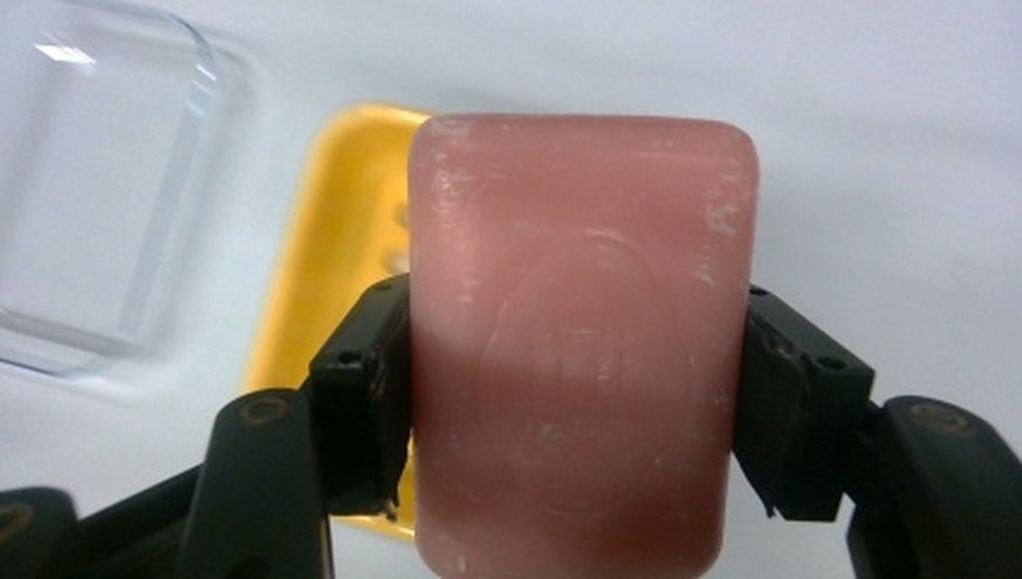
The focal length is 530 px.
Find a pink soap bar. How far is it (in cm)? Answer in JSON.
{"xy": [584, 213], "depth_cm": 6.4}
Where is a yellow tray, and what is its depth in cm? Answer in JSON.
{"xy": [345, 249], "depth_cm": 18.5}
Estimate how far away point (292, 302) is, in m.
0.171
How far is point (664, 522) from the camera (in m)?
0.073
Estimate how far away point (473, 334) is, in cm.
6.9
